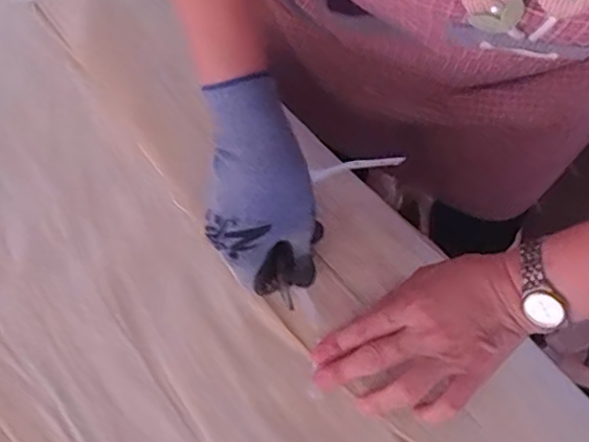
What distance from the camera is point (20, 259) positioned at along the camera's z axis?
48.6 centimetres

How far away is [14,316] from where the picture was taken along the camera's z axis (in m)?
0.473

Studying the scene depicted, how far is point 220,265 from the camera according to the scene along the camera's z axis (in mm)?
487

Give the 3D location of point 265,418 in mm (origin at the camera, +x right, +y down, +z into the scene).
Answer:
(-23, 150, 457)

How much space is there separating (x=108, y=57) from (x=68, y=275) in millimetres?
206

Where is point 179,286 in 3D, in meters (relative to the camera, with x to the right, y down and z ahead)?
(-0.094, 0.053, 0.482)

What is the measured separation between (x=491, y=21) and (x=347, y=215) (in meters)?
0.272

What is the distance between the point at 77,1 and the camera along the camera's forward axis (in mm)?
556

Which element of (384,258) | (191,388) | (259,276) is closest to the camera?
(259,276)

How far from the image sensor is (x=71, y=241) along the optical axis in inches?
19.36

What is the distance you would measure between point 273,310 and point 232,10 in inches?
9.18

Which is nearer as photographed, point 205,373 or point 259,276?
point 259,276

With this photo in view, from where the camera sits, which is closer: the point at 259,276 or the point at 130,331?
the point at 259,276

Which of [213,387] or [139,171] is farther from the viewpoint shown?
[139,171]

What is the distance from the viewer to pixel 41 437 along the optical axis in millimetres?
445

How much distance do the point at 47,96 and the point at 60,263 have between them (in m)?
0.159

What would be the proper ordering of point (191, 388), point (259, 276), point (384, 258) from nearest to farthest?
point (259, 276) < point (191, 388) < point (384, 258)

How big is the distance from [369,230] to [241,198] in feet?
0.509

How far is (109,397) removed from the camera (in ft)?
1.495

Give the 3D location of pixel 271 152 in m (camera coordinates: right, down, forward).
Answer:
(-0.015, -0.045, 0.380)

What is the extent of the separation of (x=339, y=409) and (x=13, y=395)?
249 millimetres

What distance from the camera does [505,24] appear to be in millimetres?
248

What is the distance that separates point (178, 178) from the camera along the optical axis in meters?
0.507
